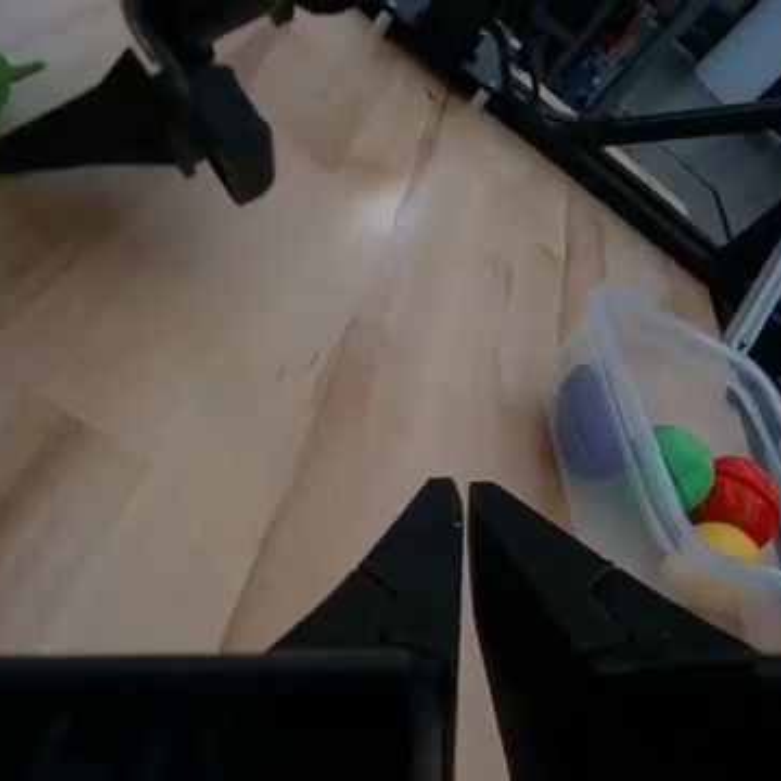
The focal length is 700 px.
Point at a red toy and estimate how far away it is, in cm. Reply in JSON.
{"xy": [740, 502], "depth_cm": 37.9}
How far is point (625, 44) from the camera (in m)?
2.999
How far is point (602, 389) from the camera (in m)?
0.348
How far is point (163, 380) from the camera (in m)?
0.268
